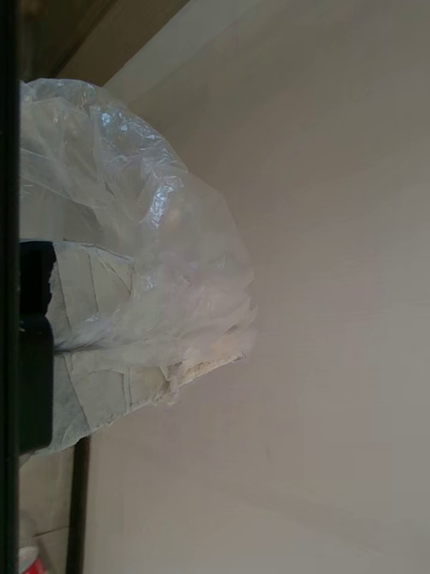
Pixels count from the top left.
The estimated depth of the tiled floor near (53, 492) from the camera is 70 cm.
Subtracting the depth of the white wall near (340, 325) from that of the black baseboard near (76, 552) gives 31 cm.
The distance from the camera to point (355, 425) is 38 cm.
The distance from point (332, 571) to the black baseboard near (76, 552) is 55 cm.
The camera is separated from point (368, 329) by 38 cm.
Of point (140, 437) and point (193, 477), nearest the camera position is point (193, 477).
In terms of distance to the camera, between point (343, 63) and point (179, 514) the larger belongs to point (179, 514).
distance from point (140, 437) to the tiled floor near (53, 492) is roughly 23 cm
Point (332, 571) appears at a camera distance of 37 cm.
